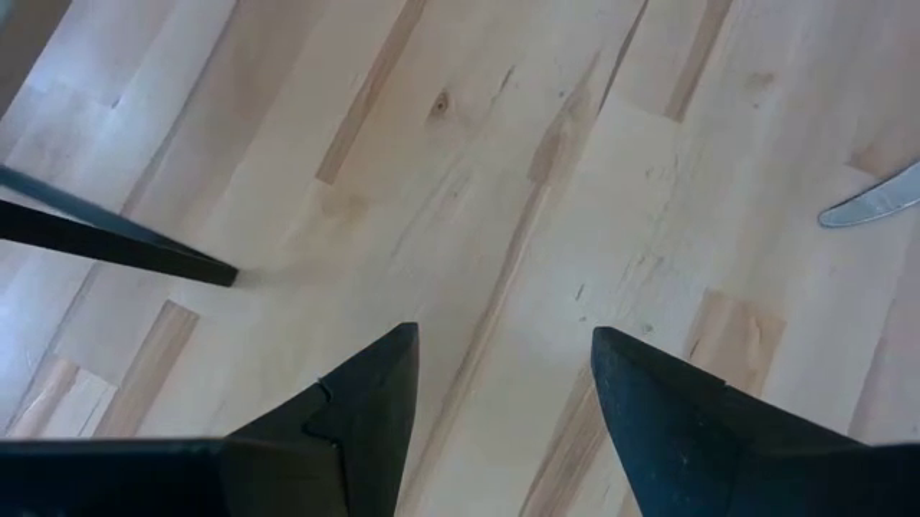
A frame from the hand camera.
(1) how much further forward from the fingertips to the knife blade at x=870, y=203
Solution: 14.2 cm.
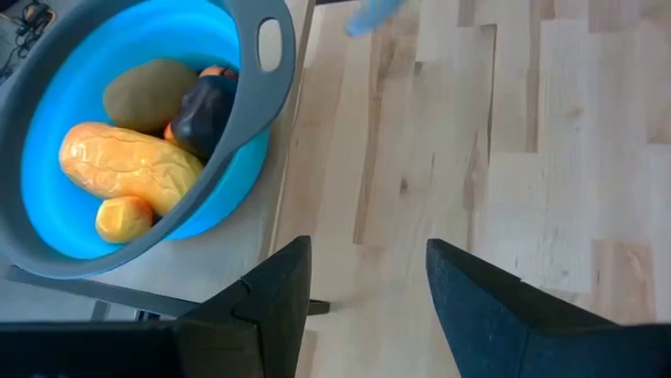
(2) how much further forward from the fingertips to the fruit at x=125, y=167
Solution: 10.7 cm.
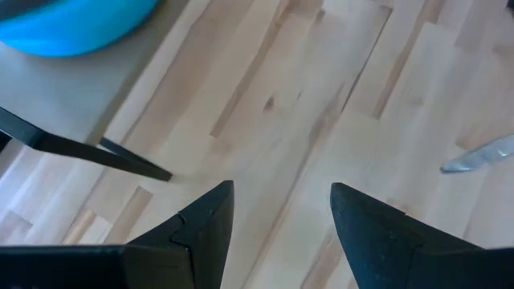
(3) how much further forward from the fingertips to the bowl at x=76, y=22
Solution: 6.1 cm.
